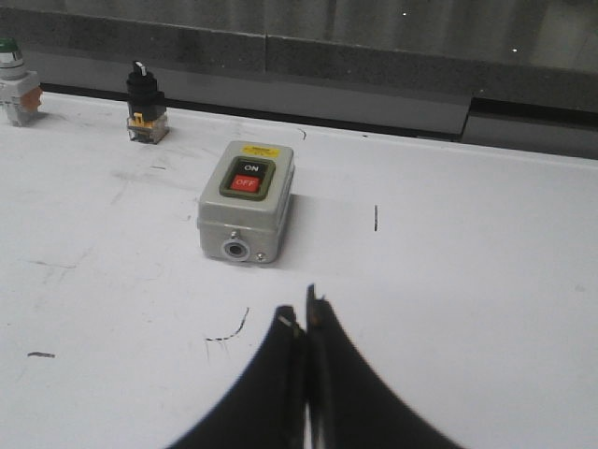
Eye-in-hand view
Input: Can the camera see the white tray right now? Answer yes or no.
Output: No
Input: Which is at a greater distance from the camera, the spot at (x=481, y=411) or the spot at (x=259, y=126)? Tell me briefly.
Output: The spot at (x=259, y=126) is the more distant one.
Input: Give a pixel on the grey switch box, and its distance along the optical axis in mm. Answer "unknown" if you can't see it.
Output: (x=246, y=211), 310 millimetres
